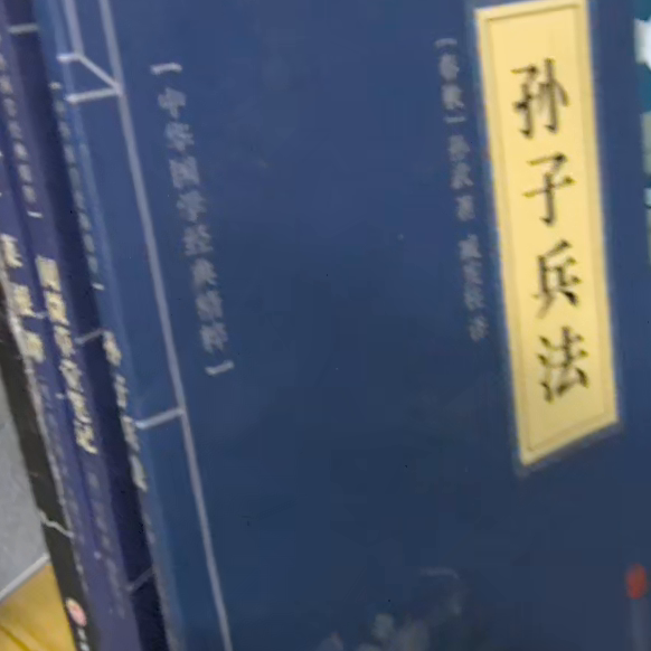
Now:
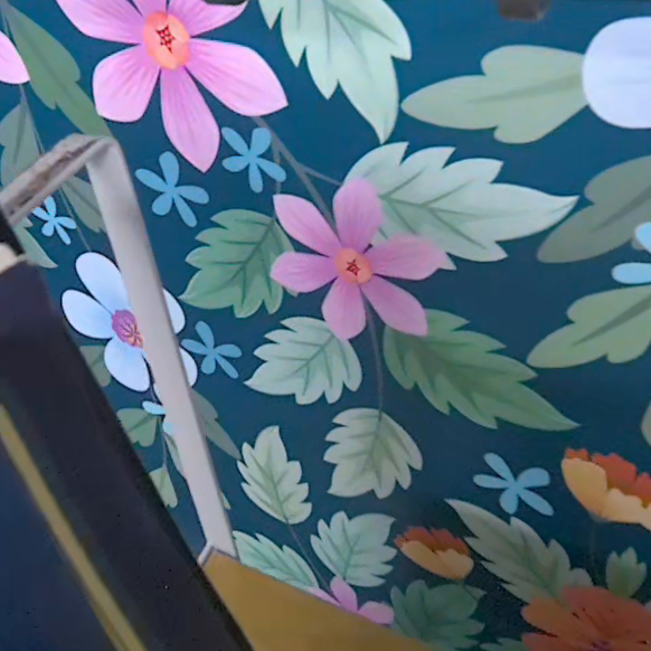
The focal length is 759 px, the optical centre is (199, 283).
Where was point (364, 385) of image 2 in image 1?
hidden
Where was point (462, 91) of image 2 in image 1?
hidden
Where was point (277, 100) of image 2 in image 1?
hidden
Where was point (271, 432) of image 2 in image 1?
hidden
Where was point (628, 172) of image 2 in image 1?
out of view
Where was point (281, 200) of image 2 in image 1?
hidden
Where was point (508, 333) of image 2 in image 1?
hidden
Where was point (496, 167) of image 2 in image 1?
hidden
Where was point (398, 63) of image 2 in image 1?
hidden
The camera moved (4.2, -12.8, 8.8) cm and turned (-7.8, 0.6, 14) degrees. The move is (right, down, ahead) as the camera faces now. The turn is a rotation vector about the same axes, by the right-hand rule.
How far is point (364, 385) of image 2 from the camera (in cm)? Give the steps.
In image 1: hidden, so can't triangulate
Depth by eye ≈ 34.5 cm
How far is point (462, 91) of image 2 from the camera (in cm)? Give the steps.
In image 1: hidden, so can't triangulate
Depth by eye ≈ 24.4 cm
